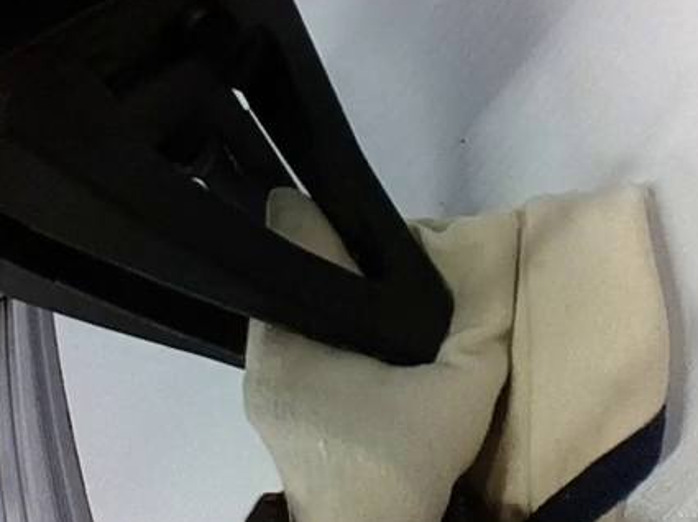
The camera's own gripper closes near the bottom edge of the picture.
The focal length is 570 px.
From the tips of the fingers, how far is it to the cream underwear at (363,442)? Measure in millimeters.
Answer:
24 mm from the fingertips.
